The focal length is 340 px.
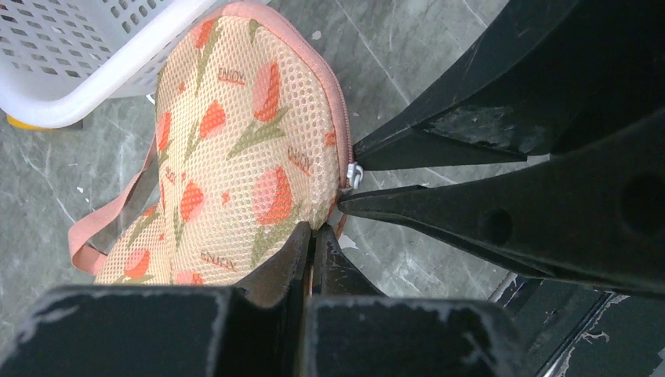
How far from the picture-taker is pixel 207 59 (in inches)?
6.99

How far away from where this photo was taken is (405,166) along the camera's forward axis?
142mm

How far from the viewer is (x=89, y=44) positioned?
0.809 feet

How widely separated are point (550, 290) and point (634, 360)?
0.238 ft

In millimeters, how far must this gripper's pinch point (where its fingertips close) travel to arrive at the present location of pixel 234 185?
49

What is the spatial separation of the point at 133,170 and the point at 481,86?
0.284m

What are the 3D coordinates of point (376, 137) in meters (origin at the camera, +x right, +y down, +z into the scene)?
(0.017, -0.020, 0.127)

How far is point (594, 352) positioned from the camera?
0.242 m

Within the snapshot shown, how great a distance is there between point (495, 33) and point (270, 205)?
0.370ft

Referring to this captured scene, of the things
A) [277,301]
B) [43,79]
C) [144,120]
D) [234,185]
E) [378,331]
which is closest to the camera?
[378,331]

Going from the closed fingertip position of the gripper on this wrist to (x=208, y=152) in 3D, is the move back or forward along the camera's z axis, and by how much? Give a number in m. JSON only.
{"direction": "forward", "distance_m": 0.027}

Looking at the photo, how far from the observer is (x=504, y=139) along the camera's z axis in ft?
0.360

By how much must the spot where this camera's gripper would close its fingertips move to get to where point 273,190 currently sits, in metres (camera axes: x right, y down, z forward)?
(-0.021, -0.018, 0.008)

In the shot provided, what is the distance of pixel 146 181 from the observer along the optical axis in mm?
280

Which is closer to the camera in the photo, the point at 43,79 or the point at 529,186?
the point at 529,186

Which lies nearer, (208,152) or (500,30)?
(500,30)

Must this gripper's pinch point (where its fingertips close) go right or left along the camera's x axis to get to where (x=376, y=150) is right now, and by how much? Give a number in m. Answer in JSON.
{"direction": "right", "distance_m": 0.023}

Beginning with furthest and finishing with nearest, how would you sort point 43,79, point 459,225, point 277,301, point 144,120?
point 144,120 → point 43,79 → point 459,225 → point 277,301

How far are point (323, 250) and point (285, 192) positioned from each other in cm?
5.4

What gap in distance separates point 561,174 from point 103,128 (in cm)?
32.7

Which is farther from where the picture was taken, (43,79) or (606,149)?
(43,79)

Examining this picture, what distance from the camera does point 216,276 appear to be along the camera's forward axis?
178 mm

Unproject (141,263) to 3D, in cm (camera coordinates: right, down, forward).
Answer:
(-13.5, 5.2, 23.9)

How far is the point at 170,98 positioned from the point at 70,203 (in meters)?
0.170

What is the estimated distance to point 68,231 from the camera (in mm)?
291

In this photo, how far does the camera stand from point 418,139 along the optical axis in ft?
0.373

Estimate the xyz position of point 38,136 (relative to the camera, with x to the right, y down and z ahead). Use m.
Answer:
(-0.254, -0.047, 0.290)
